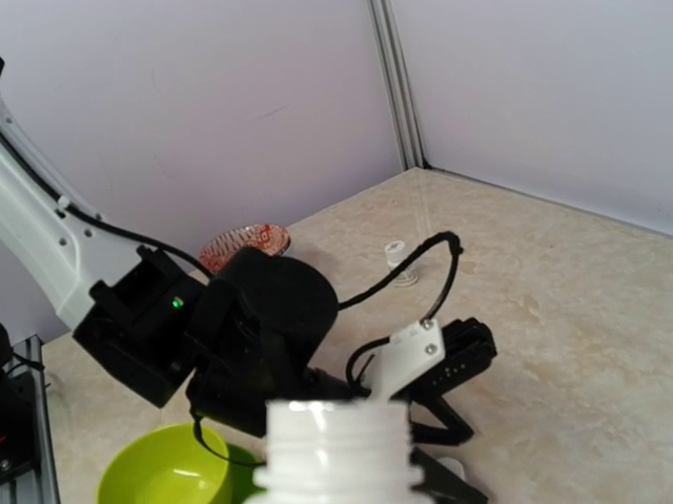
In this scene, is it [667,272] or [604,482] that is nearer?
[604,482]

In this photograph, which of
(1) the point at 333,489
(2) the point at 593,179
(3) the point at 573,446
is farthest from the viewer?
(2) the point at 593,179

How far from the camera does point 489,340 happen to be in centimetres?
31.0

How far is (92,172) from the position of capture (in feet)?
2.449

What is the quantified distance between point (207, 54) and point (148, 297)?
568mm

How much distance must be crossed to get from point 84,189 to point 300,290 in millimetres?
582

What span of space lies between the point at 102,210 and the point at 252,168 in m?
0.252

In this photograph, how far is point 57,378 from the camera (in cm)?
64.1

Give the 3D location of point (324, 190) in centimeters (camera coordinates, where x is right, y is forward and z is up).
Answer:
(-1.2, 96.4, 11.2)

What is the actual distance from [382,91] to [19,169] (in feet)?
2.497

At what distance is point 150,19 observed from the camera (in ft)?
2.379

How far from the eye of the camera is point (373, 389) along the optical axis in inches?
13.00

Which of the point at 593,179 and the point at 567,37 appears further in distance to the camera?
the point at 593,179

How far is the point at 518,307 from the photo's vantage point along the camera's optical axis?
21.52 inches

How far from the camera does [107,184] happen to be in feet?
2.506

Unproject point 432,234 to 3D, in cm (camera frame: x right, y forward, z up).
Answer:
(14.1, 73.7, 2.5)

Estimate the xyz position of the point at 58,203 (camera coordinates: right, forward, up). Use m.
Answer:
(-0.172, 0.317, 0.031)

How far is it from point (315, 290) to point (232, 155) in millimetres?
603

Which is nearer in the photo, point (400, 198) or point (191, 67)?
point (191, 67)

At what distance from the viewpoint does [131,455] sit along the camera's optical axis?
16.51 inches

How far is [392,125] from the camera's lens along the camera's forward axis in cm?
100.1

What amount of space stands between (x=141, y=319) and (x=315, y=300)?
0.369 feet

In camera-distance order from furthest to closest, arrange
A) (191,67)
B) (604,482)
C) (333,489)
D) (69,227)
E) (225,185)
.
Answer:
(225,185), (191,67), (604,482), (69,227), (333,489)
